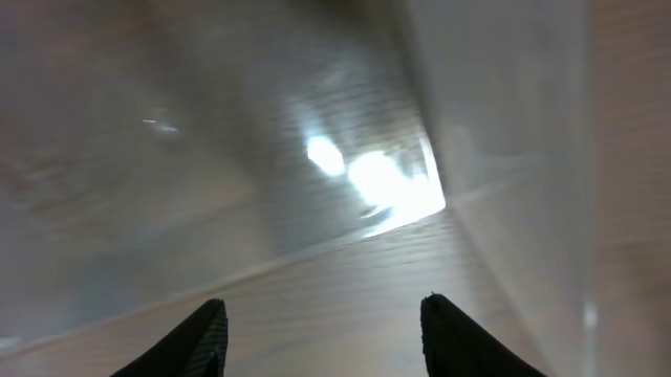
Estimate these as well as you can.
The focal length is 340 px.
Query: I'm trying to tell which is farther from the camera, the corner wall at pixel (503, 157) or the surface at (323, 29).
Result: the corner wall at pixel (503, 157)
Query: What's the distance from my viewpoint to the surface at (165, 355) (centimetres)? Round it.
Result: approx. 6 cm
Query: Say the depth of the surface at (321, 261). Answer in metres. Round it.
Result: approx. 0.16 m
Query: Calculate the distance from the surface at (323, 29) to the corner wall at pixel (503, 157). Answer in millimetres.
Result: approx. 84 mm
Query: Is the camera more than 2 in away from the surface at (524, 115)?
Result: yes
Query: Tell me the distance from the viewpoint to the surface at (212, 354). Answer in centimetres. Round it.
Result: approx. 8 cm
